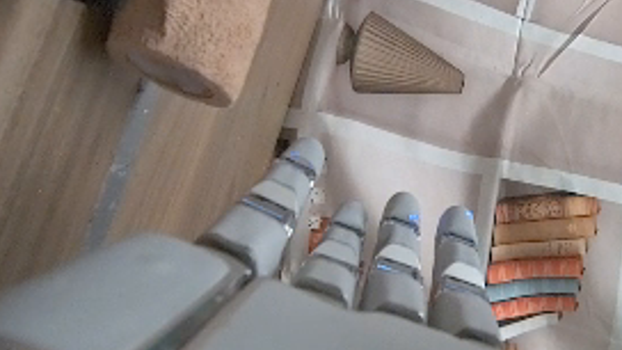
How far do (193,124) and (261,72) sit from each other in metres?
0.10

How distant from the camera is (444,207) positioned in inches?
20.15

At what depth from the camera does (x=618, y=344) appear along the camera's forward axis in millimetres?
455

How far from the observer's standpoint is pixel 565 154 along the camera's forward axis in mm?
482

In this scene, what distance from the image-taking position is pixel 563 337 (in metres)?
0.48

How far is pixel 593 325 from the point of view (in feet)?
1.53

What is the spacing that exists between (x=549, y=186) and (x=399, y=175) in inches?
6.17

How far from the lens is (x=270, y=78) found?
17.67 inches

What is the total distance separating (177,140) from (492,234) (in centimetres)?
32.7

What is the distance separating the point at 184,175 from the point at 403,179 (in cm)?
24.1

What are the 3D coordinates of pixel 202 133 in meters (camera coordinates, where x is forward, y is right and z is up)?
(0.345, -0.062, 0.023)

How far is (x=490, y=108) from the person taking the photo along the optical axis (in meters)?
0.52

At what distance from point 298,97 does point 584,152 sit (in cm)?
29.6

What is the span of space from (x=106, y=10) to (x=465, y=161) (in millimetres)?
378

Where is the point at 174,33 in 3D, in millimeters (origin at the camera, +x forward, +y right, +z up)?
(203, -45, 46)

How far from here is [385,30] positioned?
52.3 cm

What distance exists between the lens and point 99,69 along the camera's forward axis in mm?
230

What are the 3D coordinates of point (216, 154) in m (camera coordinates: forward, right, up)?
(0.377, -0.059, 0.012)
